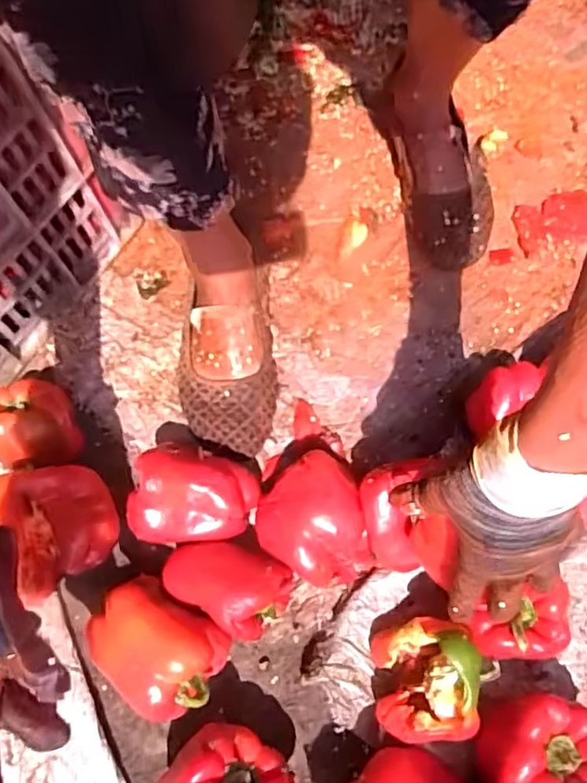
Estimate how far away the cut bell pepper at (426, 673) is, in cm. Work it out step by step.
Endpoints: (426, 616), (426, 744)
True size ≈ 10.2 cm
Size in the image = 744 - 616 = 128 px
Focal length ≈ 620 px
Depth = focal length · true size / size in the image = 620 · 10.2 / 128 = 49.4 cm
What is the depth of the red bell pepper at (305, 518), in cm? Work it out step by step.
Endpoints: (316, 447), (316, 586)
True size ≈ 12.3 cm
Size in the image = 586 - 447 = 139 px
Depth = focal length · true size / size in the image = 620 · 12.3 / 139 = 54.9 cm
